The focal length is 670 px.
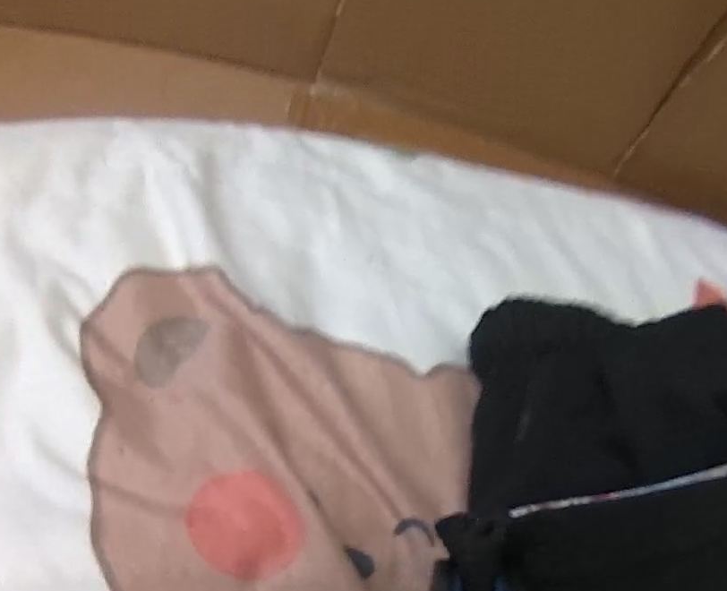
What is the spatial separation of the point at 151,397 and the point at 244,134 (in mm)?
153

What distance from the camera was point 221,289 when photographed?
0.25m

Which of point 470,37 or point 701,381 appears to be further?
point 470,37

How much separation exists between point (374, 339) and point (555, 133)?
219mm

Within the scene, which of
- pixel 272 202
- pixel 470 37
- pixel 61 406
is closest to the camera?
pixel 61 406

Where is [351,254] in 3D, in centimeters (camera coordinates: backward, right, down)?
(-28.7, -0.5, -1.8)

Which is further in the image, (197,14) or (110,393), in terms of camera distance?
(197,14)

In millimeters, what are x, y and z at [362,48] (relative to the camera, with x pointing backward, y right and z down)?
(-376, -5, -147)

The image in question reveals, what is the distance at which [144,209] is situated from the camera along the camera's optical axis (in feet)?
0.88

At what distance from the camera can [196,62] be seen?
381 millimetres

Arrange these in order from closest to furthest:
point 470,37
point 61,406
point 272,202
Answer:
point 61,406
point 272,202
point 470,37

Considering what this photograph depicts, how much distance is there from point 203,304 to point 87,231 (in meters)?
0.06

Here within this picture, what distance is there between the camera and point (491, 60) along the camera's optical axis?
0.37 metres

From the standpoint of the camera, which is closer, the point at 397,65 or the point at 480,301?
the point at 480,301

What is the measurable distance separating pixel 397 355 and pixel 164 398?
0.302ft

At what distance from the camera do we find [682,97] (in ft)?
1.18

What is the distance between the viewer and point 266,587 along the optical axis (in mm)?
183

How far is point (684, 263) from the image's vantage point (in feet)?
1.19

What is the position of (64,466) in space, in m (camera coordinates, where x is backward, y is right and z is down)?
(-0.192, -0.097, 0.050)

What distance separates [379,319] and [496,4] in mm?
201

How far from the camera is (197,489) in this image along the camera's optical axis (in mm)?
198

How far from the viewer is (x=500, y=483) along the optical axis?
20.8cm

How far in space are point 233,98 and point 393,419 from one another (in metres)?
0.22
